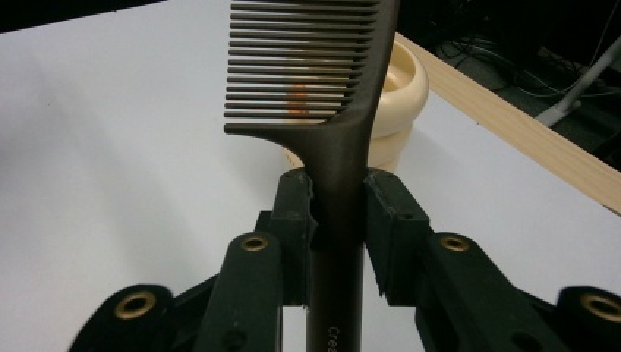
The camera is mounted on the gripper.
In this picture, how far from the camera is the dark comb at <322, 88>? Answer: Looks like 9.9 centimetres.
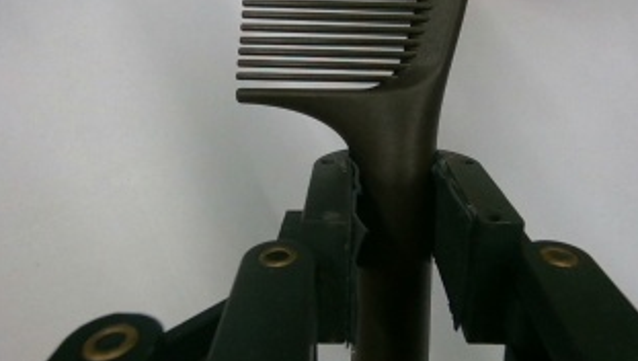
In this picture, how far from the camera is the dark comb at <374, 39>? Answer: Looks like 9.2 centimetres.
